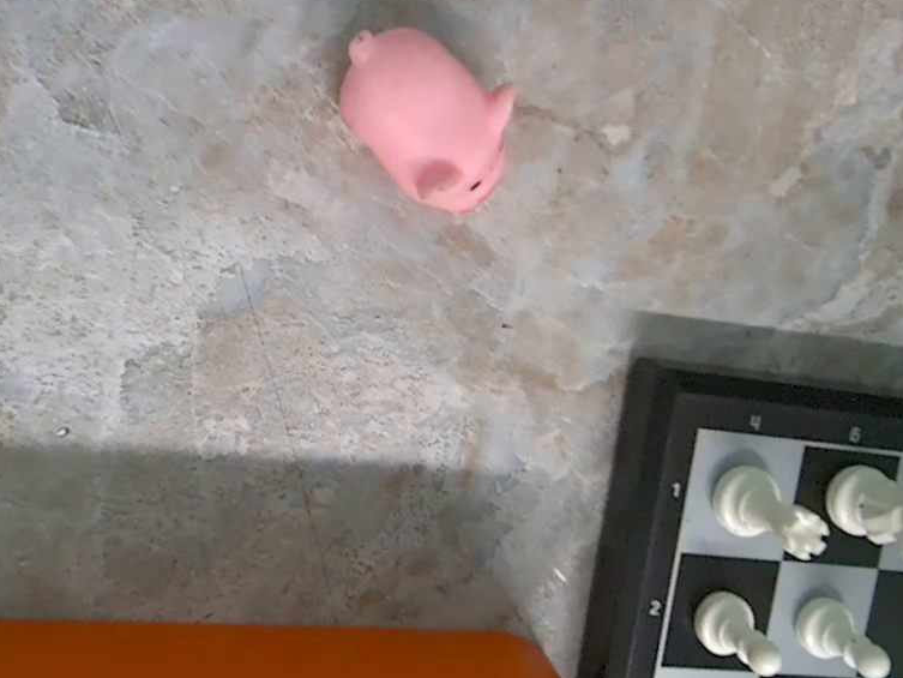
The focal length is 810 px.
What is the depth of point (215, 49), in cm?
20.2
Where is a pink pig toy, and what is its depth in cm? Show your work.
Pixel: (431, 113)
Edge pixels: (346, 69), (505, 171)
Size in pixels = √((505 - 346)² + (171 - 69)²) = 189 px
True size ≈ 4.4 cm
Depth = focal length · true size / size in pixels = 810 · 4.4 / 189 = 18.9 cm
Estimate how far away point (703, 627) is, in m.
0.22
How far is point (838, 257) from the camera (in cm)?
23.9
